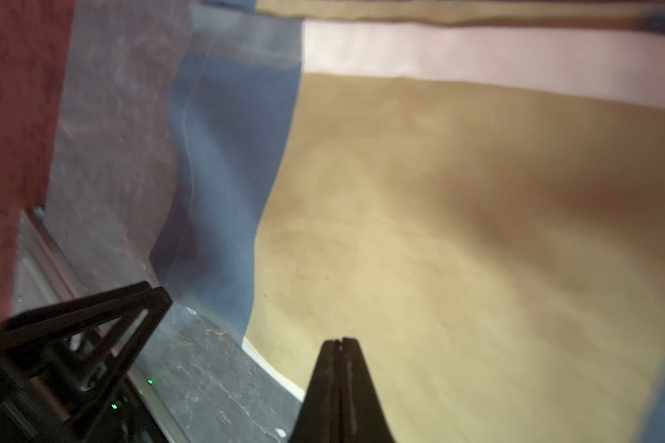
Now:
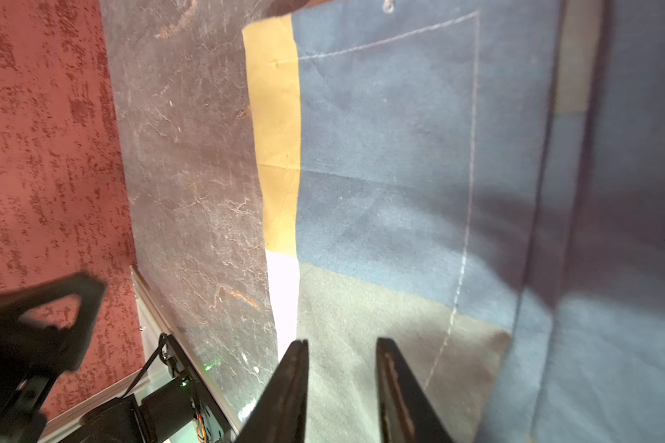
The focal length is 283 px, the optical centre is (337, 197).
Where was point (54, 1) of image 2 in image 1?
out of view
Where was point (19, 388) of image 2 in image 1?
moved
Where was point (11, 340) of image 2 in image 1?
moved
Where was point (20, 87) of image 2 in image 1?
out of view
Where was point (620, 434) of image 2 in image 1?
out of view
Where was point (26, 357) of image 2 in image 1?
moved
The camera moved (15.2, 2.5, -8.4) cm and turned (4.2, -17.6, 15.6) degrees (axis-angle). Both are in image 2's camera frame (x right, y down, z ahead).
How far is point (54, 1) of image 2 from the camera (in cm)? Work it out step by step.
Same point in image 1: out of view, so can't triangulate
Estimated depth ≈ 43.5 cm
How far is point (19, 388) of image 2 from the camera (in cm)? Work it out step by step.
Same point in image 1: it moved, so can't triangulate
Estimated depth ≈ 17.9 cm
